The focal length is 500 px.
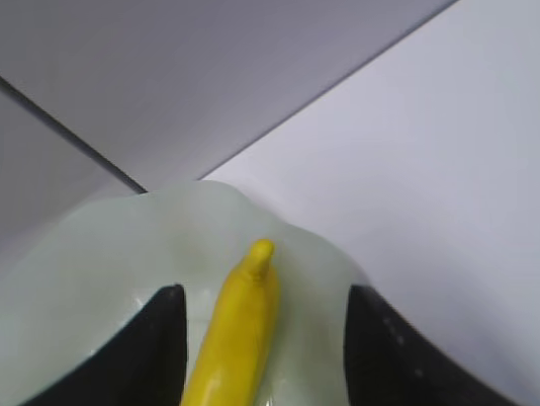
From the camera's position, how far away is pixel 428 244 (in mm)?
268

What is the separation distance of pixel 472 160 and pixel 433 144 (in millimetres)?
22

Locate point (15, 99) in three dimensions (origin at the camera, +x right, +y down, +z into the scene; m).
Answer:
(-0.101, -0.041, 0.195)

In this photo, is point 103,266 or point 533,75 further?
point 533,75

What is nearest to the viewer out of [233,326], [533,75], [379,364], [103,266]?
[379,364]

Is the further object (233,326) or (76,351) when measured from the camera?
(76,351)

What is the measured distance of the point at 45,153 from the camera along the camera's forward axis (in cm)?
22.3

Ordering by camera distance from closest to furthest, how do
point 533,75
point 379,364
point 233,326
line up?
point 379,364
point 233,326
point 533,75

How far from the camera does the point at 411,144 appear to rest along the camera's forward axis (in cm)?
28.6

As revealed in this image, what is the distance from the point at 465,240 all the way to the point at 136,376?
22.1 centimetres

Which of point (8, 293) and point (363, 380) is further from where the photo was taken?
point (8, 293)

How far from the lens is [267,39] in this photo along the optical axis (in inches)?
9.82

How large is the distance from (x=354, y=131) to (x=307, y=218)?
0.195ft

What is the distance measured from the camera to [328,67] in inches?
11.69

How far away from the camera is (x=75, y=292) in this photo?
0.843ft

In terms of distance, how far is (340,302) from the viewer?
0.811 ft

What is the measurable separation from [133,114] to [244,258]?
8.8 centimetres

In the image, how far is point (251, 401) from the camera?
23.3cm

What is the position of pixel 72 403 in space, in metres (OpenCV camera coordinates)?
(-0.028, 0.029, 0.072)

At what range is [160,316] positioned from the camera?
9.9cm

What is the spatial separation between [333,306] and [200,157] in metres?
0.117

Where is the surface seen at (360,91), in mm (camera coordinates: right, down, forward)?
(55, -68, 303)

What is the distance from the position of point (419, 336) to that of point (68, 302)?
0.694 feet
